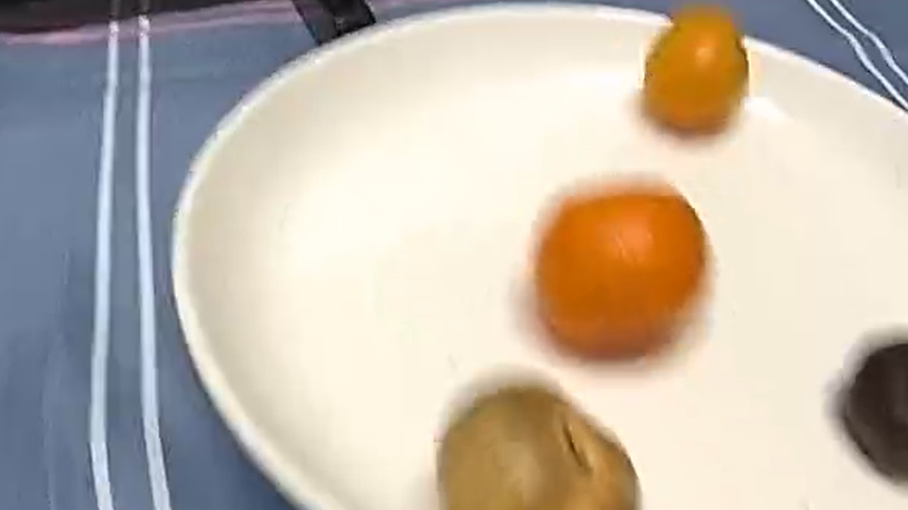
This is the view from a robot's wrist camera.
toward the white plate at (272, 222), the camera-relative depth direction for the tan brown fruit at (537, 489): farther
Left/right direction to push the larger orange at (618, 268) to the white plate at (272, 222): left.
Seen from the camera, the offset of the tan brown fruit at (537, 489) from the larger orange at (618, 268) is 2.4 centimeters left, 4.6 centimeters down and 3.8 centimeters back.
